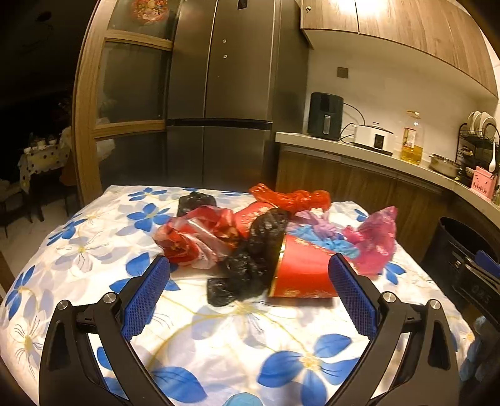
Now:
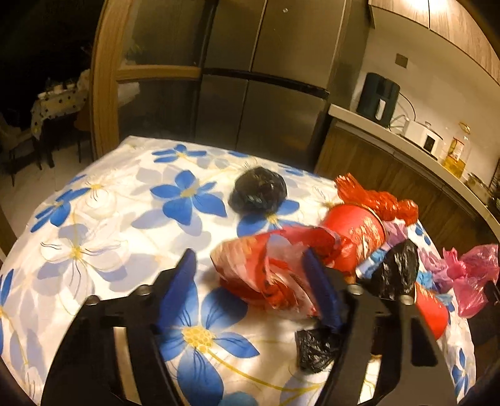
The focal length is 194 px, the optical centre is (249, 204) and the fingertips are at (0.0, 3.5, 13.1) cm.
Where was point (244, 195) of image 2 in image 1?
[182, 210]
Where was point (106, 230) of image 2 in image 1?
[100, 237]
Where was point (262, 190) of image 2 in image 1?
[190, 203]
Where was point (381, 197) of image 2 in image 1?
[295, 194]
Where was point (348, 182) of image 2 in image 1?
[260, 190]
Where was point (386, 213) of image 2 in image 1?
[299, 205]
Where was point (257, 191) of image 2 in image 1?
[187, 205]
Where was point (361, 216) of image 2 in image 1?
[258, 206]
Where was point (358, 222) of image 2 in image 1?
[253, 210]
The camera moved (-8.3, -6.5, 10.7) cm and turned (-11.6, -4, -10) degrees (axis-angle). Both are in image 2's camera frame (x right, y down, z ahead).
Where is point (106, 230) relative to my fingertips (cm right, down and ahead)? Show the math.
Same point in image 1: (100, 237)
Lens distortion: large, but it has little effect on this depth
Without the rotation = (100, 237) rotated by (11.6, 4, 10) degrees = (121, 173)
Shift in y = 173 - 230 = -57 px
Pixels from centre = 173 - 204 = -31 px
Depth = (focal length * move down - pixels from centre * move ahead) / shift = (194 * (-6.5) - (-31) * 10.7) / (-57) = (-1261 - (-331.7)) / (-57) = -929.3 / (-57) = 16.3 cm
Right of the camera: about -15.1 cm
Down from the camera: about 2.7 cm
Offset = (right, down, depth) - fingertips = (-15.1, 2.7, 16.3) - (0.0, 3.5, 13.1) = (-15.1, -0.8, 3.2) cm
Between the fingers? no
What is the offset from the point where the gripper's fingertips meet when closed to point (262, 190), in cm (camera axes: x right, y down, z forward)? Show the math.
Same point in image 1: (190, 203)
Lens distortion: small
Without the rotation = (190, 203) rotated by (11.6, 4, 10) degrees = (208, 154)
Shift in x = 208 - 262 = -54 px
Pixels from centre = 208 - 249 = -41 px
Depth = (focal length * move right - pixels from centre * move ahead) / shift = (194 * (-8.3) - (-41) * 10.7) / (-54) = (-1610.2 - (-438.7)) / (-54) = -1171.5 / (-54) = 21.7 cm
Right of the camera = (x - centre x) * depth / focal length = (262 - 249) * 21.7 / 194 = 1.5 cm
Down from the camera = (y - centre y) * depth / focal length = (190 - 204) * 21.7 / 194 = -1.6 cm
Offset = (right, down, depth) - fingertips = (1.5, -1.6, 21.7) - (0.0, 3.5, 13.1) = (1.5, -5.1, 8.6) cm
Between the fingers? no
